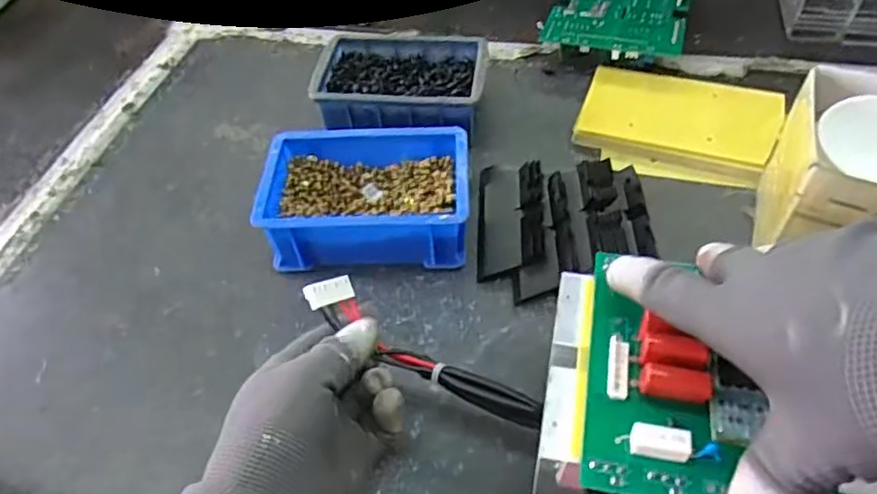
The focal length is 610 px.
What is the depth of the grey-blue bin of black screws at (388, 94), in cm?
55.1
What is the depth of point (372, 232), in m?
0.43
